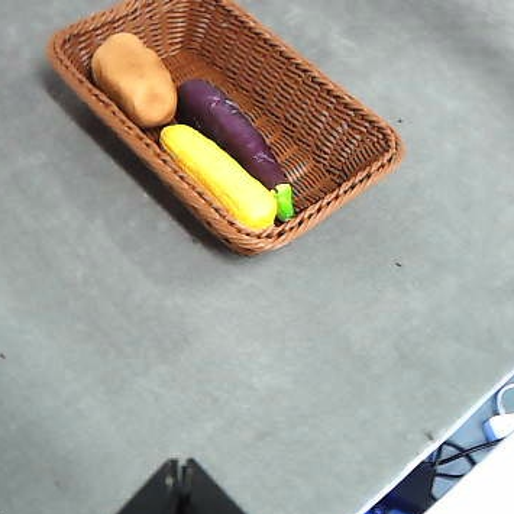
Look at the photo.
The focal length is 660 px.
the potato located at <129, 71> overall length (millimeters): 92
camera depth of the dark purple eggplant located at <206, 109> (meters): 0.580
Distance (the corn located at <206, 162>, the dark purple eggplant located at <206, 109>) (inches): 2.6
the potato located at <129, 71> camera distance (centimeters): 57.3
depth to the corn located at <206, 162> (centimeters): 54.5
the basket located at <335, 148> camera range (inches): 23.4
